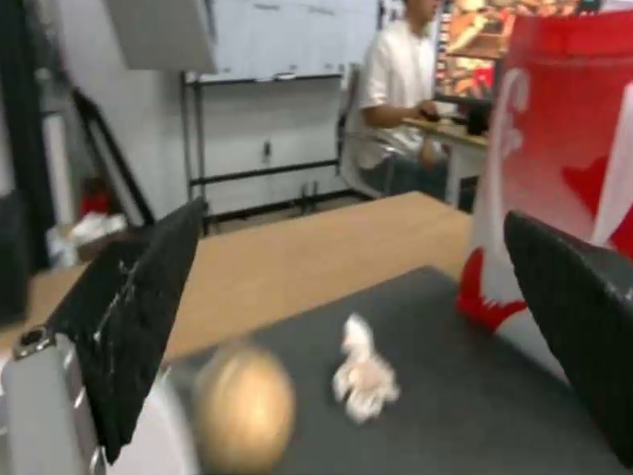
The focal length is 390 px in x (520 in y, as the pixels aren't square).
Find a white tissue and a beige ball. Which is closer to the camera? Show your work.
White tissue: at (363, 377), depth ≈ 38.4 cm
Beige ball: at (245, 397), depth ≈ 31.3 cm
Comparison: 31.3 < 38.4
Closer to the camera: beige ball
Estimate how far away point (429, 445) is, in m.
0.34
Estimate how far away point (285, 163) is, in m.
3.25
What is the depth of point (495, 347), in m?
0.46
